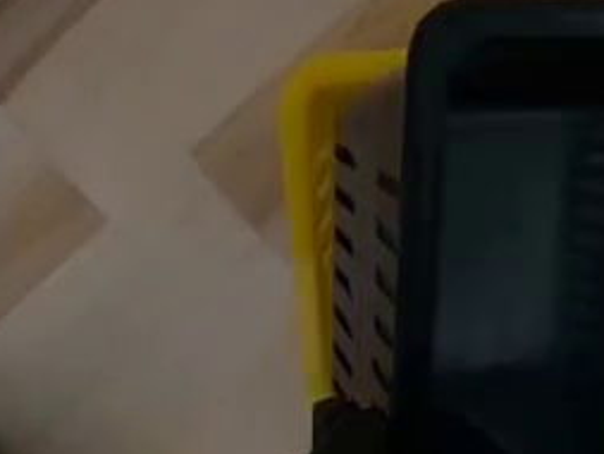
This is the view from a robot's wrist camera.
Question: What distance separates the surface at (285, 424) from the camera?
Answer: Approx. 23.6 centimetres.

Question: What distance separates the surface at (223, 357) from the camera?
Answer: Approx. 23.0 centimetres.

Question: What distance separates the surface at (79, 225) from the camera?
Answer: Approx. 22.0 centimetres.

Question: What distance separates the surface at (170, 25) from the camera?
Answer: Approx. 20.6 centimetres.

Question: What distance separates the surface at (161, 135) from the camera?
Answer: Approx. 21.3 centimetres.

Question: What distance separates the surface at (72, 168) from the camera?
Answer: Approx. 21.6 centimetres.

